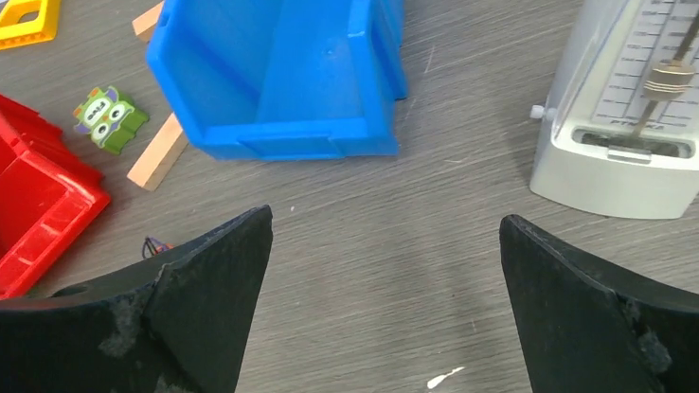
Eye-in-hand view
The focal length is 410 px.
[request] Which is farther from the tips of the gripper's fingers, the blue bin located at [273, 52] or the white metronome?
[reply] The blue bin.
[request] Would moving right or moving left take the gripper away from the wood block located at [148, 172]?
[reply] Right.
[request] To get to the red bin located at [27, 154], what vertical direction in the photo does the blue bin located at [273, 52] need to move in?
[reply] Down.
